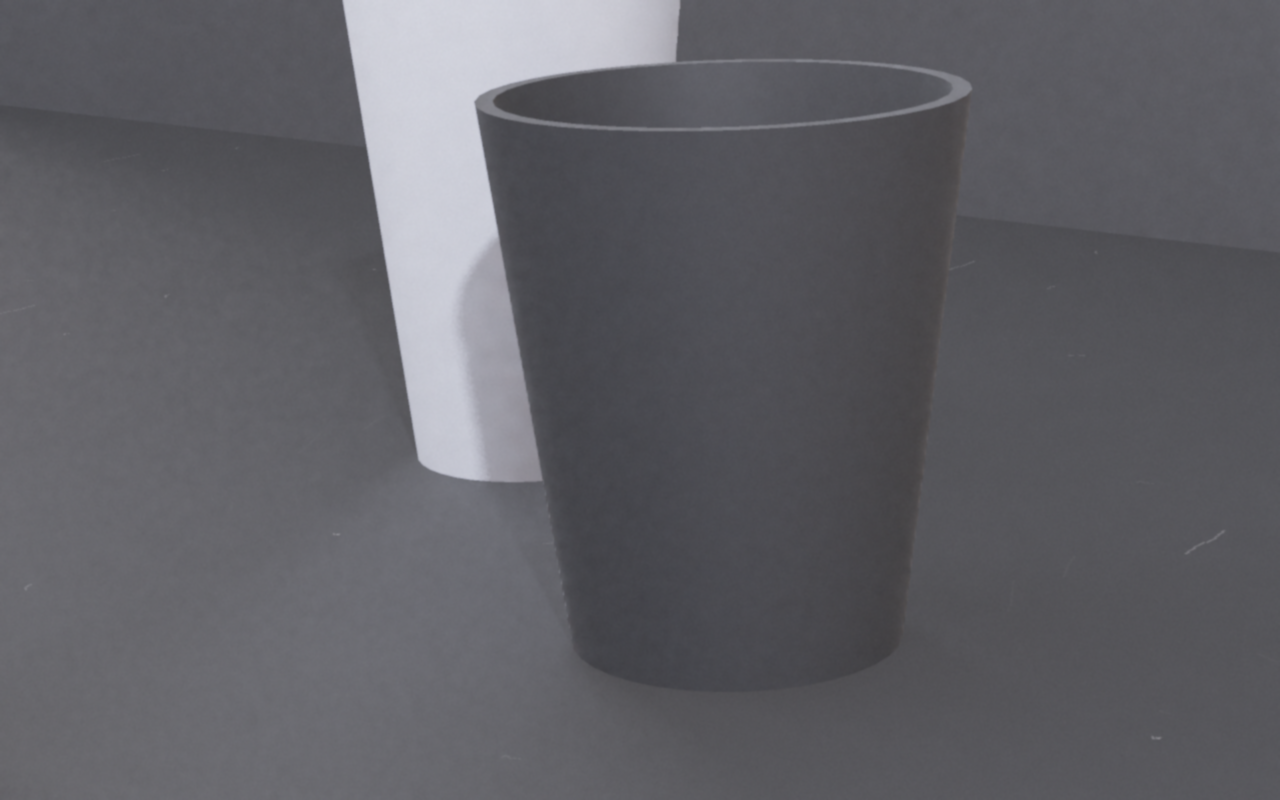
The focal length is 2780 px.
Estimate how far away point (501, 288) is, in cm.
56.2
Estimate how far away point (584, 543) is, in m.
0.46
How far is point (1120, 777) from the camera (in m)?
0.41
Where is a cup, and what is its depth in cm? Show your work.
Location: (730, 351)
Edges: (524, 375), (935, 375)
Size in the image = 935 - 524 = 411 px
Actual size ≈ 6.7 cm
Distance = focal length · actual size / size in the image = 2780 · 6.7 / 411 = 45.3 cm
